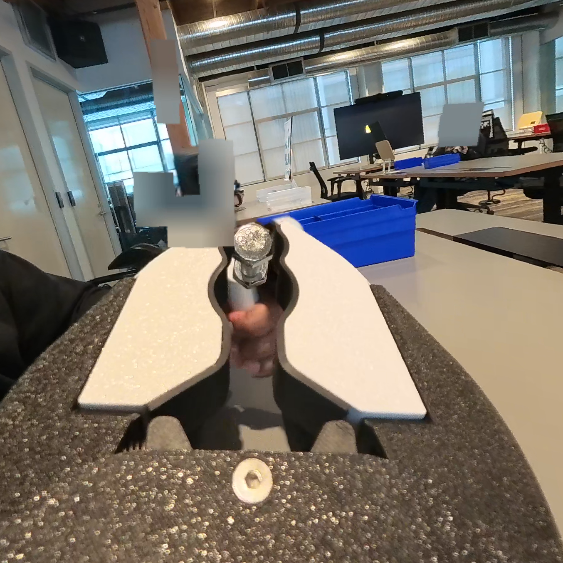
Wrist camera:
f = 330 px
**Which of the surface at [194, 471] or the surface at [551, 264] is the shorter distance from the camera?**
The surface at [194, 471], by the look of it.

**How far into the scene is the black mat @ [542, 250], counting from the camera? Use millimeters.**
Its depth is about 562mm.

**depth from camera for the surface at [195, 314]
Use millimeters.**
Close to 81mm.

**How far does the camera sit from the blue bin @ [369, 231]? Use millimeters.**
Approximately 605mm.

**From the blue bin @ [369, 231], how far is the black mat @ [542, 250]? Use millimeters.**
Estimated: 256mm.

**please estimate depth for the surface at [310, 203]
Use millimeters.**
2168mm, roughly.

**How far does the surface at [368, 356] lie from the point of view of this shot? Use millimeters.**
76mm or so.

